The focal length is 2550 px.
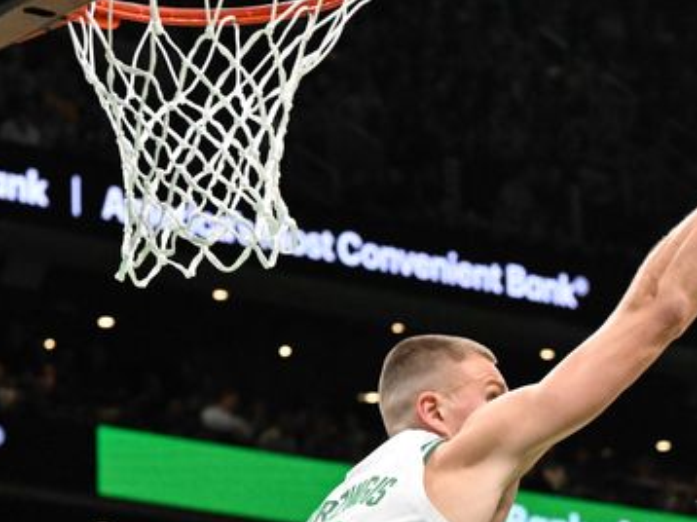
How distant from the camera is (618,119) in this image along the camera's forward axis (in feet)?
86.9

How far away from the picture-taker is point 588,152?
26.0m

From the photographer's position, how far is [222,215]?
288 inches

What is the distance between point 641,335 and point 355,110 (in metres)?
19.8

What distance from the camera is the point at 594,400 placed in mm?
4553

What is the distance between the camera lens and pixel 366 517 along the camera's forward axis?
4.59m

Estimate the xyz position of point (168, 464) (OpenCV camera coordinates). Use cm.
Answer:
(-149, 169, 2116)

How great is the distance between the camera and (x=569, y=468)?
24354mm

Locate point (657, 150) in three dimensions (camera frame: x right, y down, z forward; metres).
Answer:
(3.20, -1.14, 26.41)

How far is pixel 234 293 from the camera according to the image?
23.3m

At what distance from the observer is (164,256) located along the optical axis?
662cm

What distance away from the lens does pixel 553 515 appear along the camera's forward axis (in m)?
22.7

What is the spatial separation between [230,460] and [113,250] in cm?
203

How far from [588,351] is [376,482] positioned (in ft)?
1.50

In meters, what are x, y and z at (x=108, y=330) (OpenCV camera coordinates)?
(-2.29, 0.66, 24.35)
